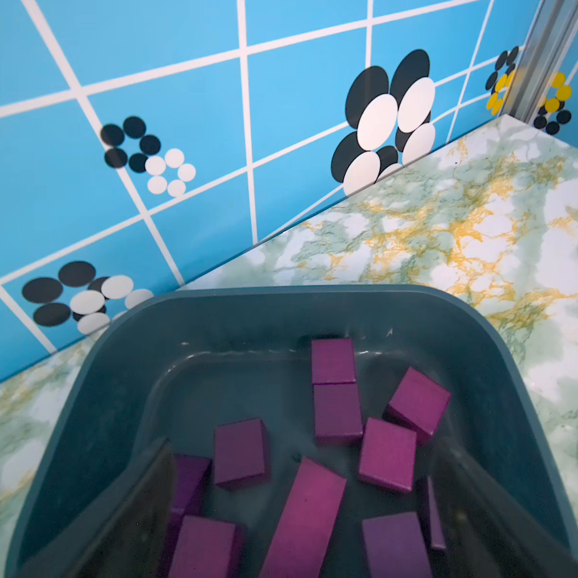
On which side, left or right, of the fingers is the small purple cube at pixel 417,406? right
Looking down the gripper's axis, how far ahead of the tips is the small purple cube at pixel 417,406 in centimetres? ~7.9 cm
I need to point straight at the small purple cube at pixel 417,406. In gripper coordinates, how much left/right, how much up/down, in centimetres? right 7.4 cm; down 7.0 cm
